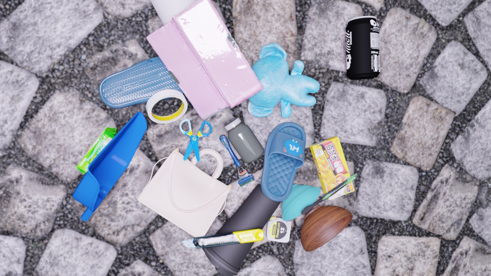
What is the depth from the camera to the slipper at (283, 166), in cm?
85.8
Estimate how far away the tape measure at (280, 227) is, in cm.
91.5
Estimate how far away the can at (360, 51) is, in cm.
88.7
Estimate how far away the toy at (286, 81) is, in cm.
85.0
